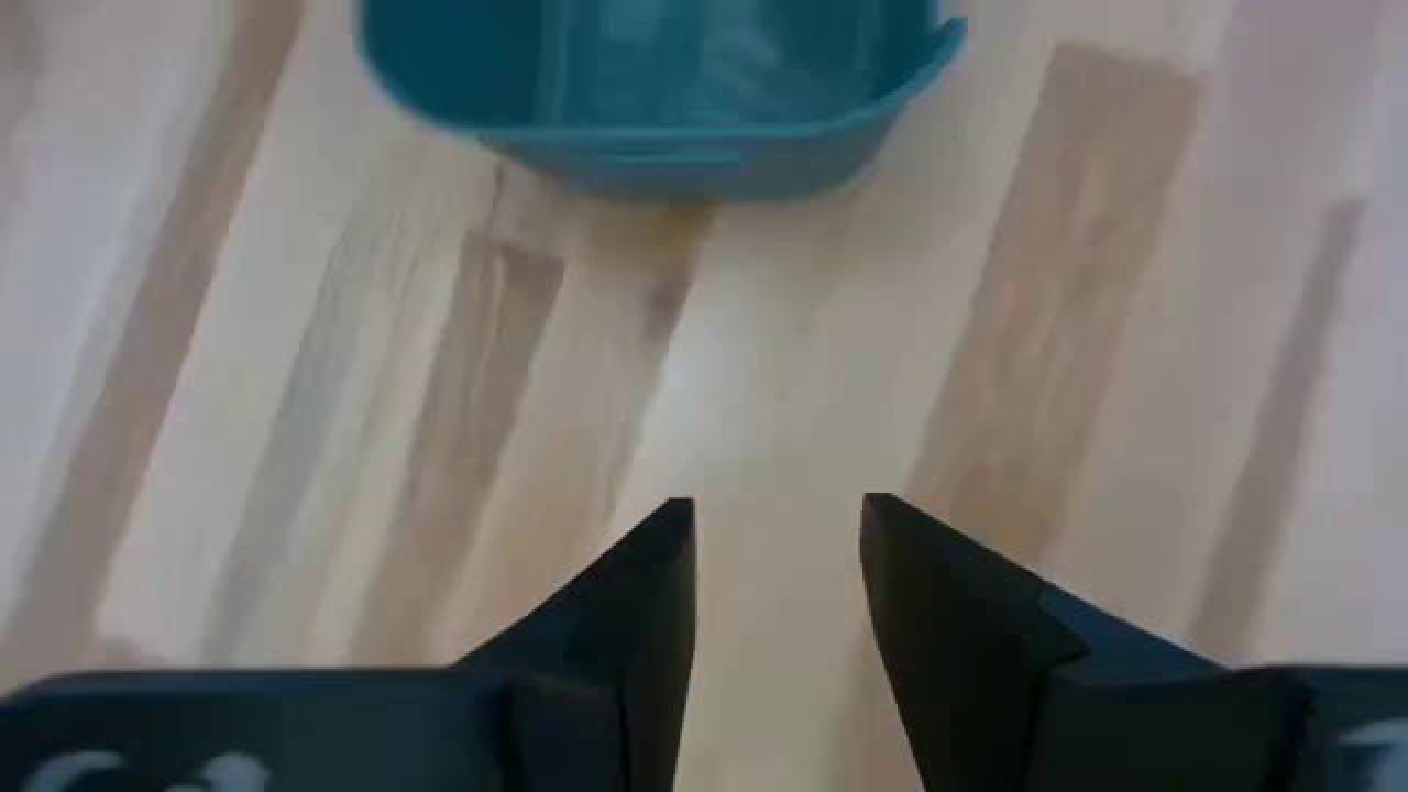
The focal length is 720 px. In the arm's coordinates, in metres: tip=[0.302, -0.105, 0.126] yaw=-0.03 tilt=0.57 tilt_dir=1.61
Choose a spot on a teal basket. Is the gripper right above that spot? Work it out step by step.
Teal basket: at (672, 100)
Going straight down, the gripper lands at: (761, 544)
Offset right in the image ≈ -0.027 m
Offset up in the image ≈ 0.144 m
Image right, in the arm's axes = (cos(yaw), sin(yaw)) = (cos(-0.03), sin(-0.03)) = (1.000, -0.030)
Image up, in the arm's axes = (-sin(yaw), cos(yaw)) = (0.030, 1.000)
Move = offset right * image right + offset up * image up = -0.027 * (1.000, -0.030) + 0.144 * (0.030, 1.000) = (-0.023, 0.145) m
Target = tip + move = (0.302, -0.105) + (-0.023, 0.145) = (0.279, 0.040) m
Distance to move = sqrt((-0.023)^2 + 0.145^2) = 0.147 m
Lined up (within 0.02 m)? 0.147 >= 0.02, so no
